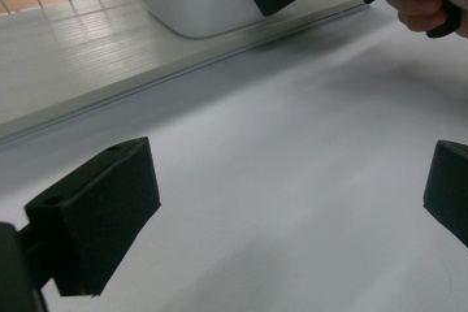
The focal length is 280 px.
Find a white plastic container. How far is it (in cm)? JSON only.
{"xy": [199, 18], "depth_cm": 22.6}
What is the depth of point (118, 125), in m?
0.195
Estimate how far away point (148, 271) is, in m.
0.134
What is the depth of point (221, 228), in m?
0.151
